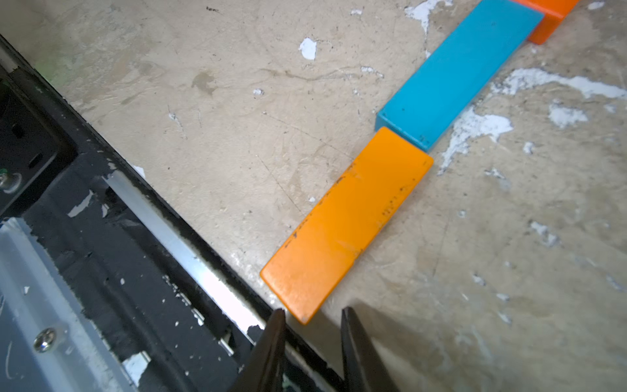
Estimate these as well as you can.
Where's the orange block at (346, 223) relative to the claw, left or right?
Right
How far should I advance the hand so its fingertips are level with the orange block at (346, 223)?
~1.8 centimetres
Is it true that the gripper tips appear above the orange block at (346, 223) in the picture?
No
